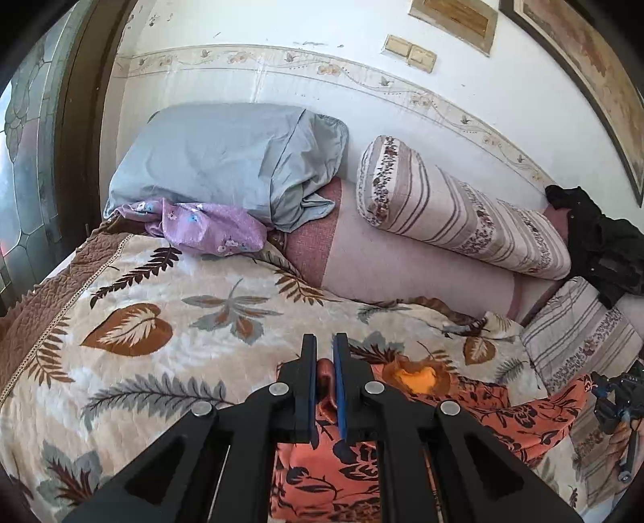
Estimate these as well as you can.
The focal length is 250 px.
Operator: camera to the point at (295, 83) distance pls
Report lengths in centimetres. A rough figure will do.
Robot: 56cm.
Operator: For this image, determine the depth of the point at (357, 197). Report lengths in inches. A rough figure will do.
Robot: 21in.
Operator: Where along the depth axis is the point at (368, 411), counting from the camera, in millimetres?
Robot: 70mm.
